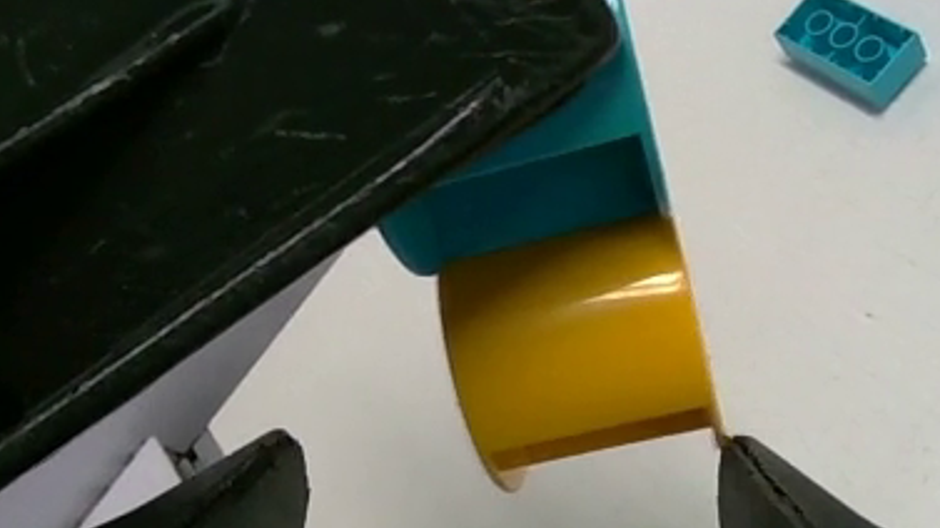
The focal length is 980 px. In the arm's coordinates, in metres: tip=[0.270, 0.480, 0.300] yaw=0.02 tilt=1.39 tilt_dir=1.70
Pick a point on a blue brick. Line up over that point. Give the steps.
Blue brick: at (853, 48)
Going straight down, the gripper lands at: (510, 459)
Error right in the image ≈ 0.021 m
Error up in the image ≈ 0.278 m
Image right, in the arm's axes = (cos(yaw), sin(yaw)) = (cos(0.02), sin(0.02)) = (1.000, 0.020)
Image up, in the arm's axes = (-sin(yaw), cos(yaw)) = (-0.020, 1.000)
Move = error right · image right + error up · image up = 0.021 · (1.000, 0.020) + 0.278 · (-0.020, 1.000) = (0.015, 0.278) m
Target = tip + move = (0.270, 0.480) + (0.015, 0.278) = (0.285, 0.758) m
Length of the move = √(0.015² + 0.278²) = 0.278 m
Lined up to begin with (within 0.02 m)? 0.278 ≥ 0.02, so no
